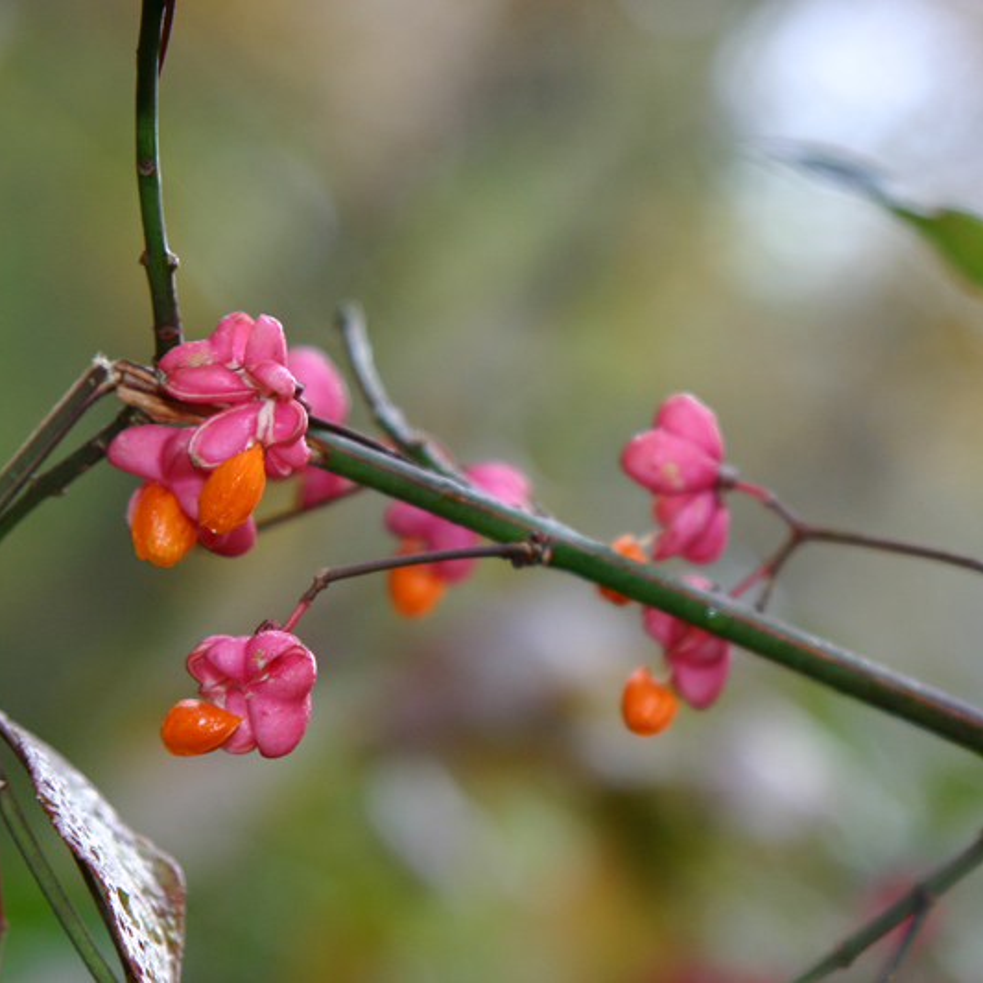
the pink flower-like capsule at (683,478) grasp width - 0.9 centimetres
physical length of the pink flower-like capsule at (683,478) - 1.7 centimetres
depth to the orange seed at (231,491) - 10.5 centimetres
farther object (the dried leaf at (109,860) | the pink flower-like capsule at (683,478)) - the pink flower-like capsule
